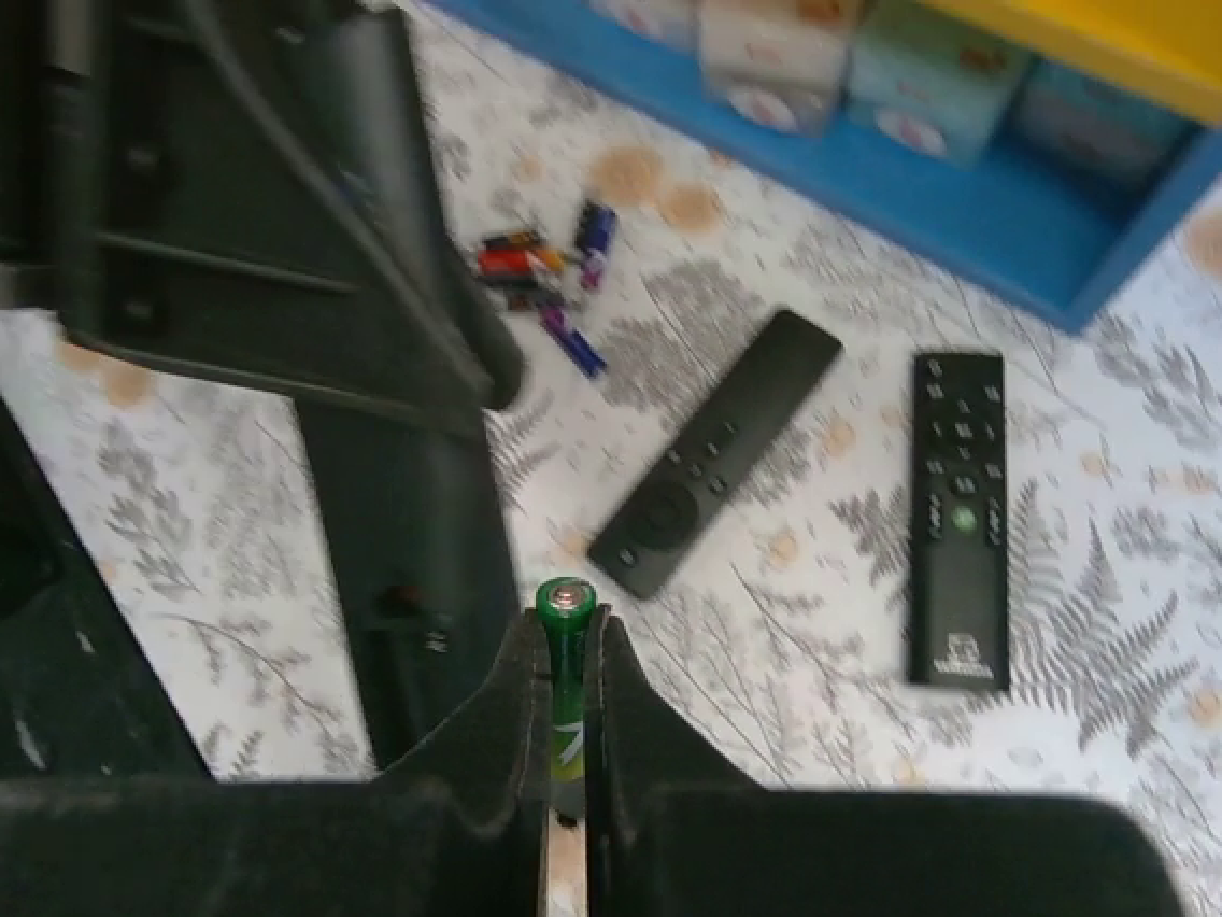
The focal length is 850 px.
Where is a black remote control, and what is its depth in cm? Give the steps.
Position in the image: (749, 407)
Endpoints: (616, 579), (812, 325)
Span in pixels = √((812 − 616)² + (579 − 325)²) = 321 px
Physical span ≈ 14.8 cm
Distance from the camera = focal length × physical span / span in pixels = 850 × 14.8 / 321 = 39.2 cm
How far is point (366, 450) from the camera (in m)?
0.19
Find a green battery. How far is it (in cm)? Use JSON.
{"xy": [564, 597], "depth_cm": 13.9}
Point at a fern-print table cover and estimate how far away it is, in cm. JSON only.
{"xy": [1137, 709], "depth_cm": 34.1}
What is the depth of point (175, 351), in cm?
17.4
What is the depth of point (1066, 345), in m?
0.38
